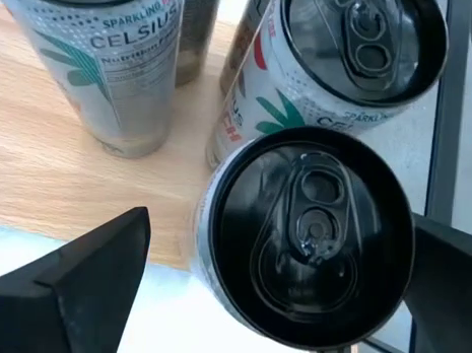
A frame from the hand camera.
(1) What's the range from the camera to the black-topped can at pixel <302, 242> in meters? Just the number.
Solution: 0.086
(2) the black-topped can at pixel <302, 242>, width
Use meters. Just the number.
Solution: 0.058
